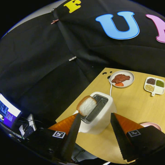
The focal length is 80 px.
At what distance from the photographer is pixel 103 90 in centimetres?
56.5

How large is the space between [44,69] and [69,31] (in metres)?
0.584

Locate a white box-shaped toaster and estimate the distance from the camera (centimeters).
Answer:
(100, 114), 25.0 centimeters

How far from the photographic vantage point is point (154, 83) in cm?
34.8

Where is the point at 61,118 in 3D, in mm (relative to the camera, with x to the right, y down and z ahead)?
(-179, 322, 529)

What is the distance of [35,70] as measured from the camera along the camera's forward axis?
0.665 m

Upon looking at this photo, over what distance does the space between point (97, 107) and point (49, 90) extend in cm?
67.7

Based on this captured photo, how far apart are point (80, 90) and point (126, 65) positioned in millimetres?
684

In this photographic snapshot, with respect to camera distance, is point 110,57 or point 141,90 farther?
point 110,57

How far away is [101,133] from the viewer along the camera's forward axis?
0.311 m

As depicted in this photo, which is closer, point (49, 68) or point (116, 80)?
point (116, 80)

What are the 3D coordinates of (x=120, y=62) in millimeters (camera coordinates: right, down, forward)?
(362, -231, 650)

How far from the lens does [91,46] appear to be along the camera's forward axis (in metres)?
0.716

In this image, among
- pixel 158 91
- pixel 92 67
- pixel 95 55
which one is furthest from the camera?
pixel 92 67

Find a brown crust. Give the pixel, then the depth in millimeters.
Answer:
(80, 103), 292 millimeters

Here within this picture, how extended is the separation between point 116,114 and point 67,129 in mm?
93

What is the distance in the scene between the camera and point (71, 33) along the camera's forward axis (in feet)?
2.301

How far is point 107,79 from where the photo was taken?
0.648 m

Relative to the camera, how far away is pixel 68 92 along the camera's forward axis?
3.048ft
